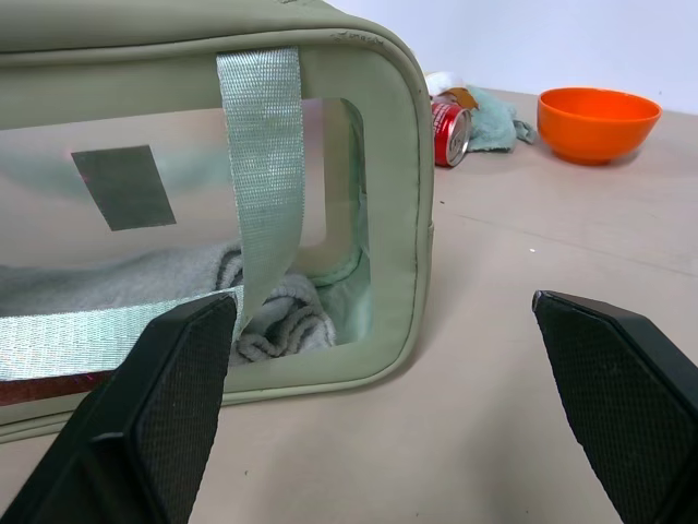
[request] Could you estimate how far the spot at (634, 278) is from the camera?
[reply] Approximately 0.269 m.
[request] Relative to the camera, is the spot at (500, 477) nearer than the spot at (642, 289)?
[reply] Yep.
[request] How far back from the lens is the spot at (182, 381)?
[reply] It's 0.070 m away.
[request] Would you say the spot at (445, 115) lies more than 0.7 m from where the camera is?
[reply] Nope.
